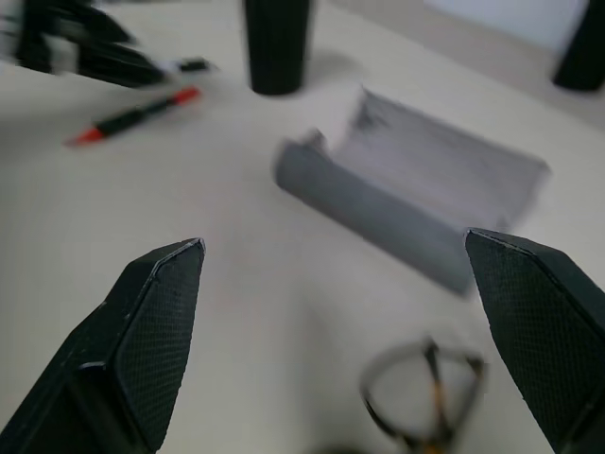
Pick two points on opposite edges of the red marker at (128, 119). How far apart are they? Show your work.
True span ≈ 13.0 cm
Opposite edges: (70, 144), (198, 90)
Span in the image = sqrt((198 - 70)^2 + (144 - 90)^2) = 139 px
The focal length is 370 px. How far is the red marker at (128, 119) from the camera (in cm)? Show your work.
Distance from the camera = focal length * true span / span in the image = 370 * 13.0 / 139 = 34.6 cm
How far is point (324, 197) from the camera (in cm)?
25.7
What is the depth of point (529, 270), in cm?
7.3
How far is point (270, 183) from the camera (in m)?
0.288
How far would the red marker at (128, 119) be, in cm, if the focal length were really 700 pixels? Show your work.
Distance from the camera = focal length * true span / span in the image = 700 * 13.0 / 139 = 65.5 cm
